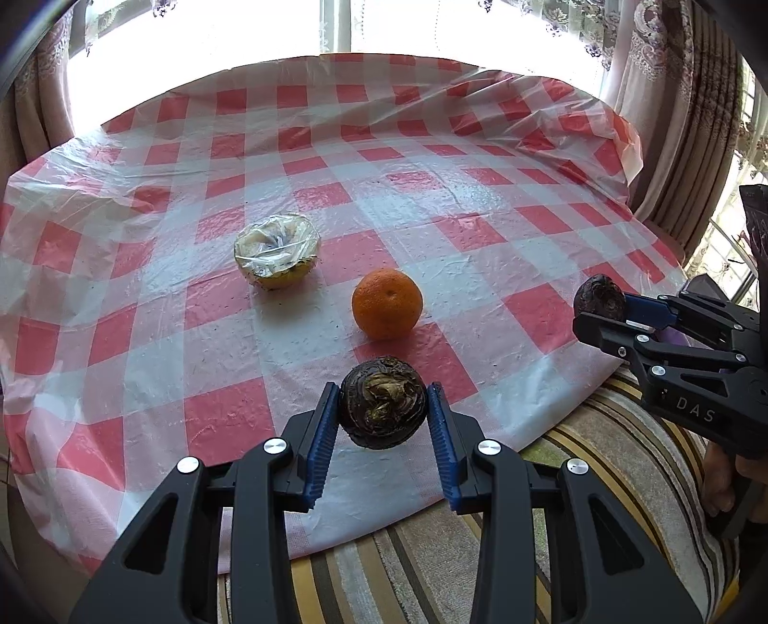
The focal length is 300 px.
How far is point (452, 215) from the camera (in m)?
0.280
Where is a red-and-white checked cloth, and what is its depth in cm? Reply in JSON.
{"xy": [142, 354], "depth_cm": 16.5}
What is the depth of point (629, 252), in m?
0.275
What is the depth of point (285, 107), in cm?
40.9
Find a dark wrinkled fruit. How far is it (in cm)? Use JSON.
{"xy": [382, 402], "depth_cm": 10.8}
